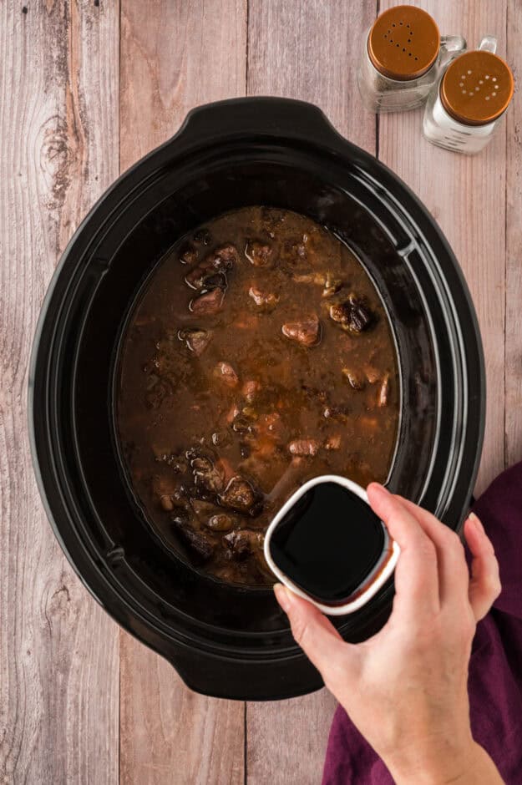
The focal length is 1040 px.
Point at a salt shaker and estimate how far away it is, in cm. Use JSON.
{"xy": [469, 100], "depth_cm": 65.3}
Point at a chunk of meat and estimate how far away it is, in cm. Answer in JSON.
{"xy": [213, 265], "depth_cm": 65.4}
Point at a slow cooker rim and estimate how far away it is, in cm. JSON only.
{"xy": [104, 199], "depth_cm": 59.0}
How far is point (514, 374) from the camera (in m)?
0.71
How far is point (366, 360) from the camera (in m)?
0.66
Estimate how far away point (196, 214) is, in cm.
64.9
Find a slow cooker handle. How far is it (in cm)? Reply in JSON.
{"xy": [256, 123], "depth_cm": 59.1}
